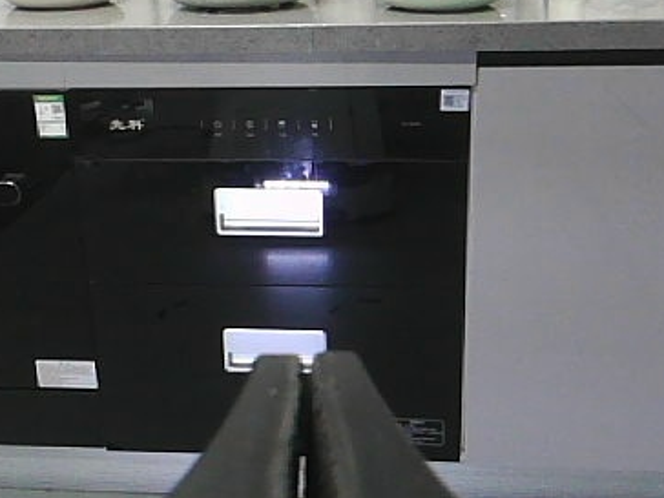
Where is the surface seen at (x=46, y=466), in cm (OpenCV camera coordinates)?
(-49.0, 37.2, 157.4)

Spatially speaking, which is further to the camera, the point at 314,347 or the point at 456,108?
the point at 314,347

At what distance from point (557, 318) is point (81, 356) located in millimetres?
750

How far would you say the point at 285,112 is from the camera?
50.28 inches

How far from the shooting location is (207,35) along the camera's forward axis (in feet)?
4.038

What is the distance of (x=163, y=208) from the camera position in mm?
1353

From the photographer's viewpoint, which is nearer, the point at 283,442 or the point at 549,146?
the point at 283,442

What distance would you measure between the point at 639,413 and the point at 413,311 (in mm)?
385

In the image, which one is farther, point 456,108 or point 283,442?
point 456,108

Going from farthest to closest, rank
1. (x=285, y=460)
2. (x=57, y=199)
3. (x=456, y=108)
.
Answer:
1. (x=57, y=199)
2. (x=456, y=108)
3. (x=285, y=460)

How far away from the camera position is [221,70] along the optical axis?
125.7cm

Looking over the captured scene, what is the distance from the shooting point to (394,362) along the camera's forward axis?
143.4 cm

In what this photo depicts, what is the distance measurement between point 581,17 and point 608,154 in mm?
193

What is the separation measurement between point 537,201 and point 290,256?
37.0cm

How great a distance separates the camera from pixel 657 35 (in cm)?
118.6

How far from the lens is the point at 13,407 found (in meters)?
1.519

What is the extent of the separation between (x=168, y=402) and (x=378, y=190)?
506 mm

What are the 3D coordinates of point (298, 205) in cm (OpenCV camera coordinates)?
(-5.0, -6.4, 133.6)

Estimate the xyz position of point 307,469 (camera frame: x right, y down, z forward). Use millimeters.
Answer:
(-3, 25, 104)

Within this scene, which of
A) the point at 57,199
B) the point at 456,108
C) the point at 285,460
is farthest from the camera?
the point at 57,199

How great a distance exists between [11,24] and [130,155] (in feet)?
0.816

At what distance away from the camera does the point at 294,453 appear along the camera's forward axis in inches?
3.65

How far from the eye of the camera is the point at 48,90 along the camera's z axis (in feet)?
4.223
